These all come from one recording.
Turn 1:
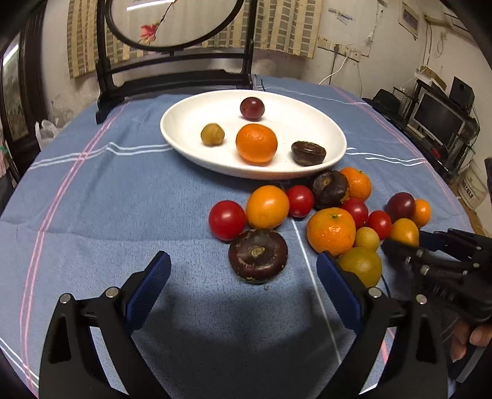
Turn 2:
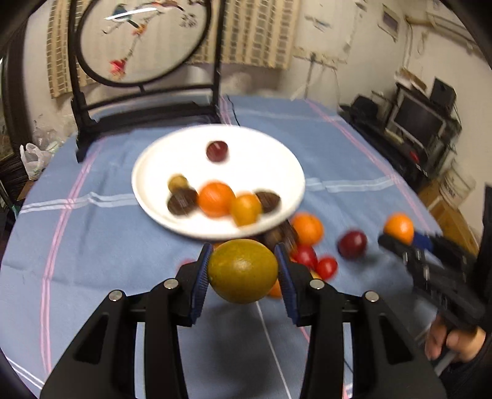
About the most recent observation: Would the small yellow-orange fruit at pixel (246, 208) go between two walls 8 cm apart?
Yep.

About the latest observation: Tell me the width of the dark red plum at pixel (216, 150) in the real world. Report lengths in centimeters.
roughly 3.6 cm

